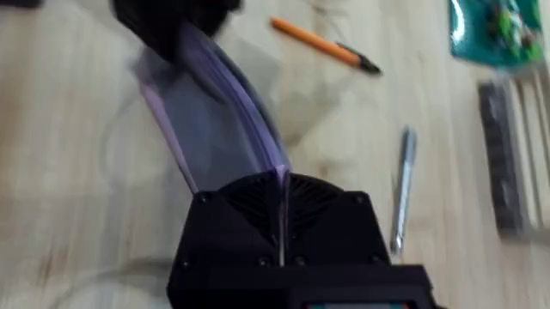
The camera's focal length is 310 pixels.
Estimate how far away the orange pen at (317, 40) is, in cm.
37.9
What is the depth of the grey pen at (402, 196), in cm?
35.9
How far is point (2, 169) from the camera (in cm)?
27.6
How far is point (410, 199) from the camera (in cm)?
36.4
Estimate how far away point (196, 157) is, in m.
0.259
